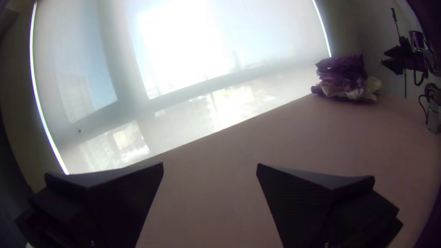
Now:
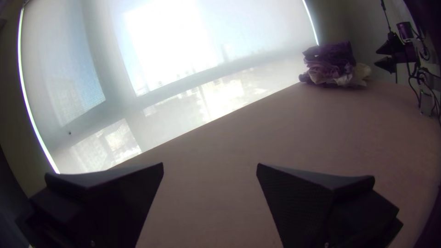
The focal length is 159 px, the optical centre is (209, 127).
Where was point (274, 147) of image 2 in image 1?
[282, 159]
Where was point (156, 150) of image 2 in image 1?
[165, 154]
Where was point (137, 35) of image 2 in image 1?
[152, 37]
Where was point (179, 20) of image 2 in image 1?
[194, 25]
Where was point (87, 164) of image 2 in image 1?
[93, 161]
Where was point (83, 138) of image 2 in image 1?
[92, 135]
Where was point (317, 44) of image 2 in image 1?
[329, 55]
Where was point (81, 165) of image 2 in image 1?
[87, 162]
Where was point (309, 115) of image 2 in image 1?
[319, 129]
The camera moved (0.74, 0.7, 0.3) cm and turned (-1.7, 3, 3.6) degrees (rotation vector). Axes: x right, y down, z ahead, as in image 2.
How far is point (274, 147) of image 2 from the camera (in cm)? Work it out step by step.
In image 1: (282, 159)
Lens distortion: too large to triangulate
Depth ~ 31.2 cm
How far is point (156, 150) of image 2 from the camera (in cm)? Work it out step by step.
In image 1: (165, 154)
Lens distortion: small
Without the rotation = (165, 154) rotated by (1.7, -3, -3.6) degrees = (158, 153)
Disparity in y = 153 - 150 = 3 px, too small to triangulate
Depth ~ 48.1 cm
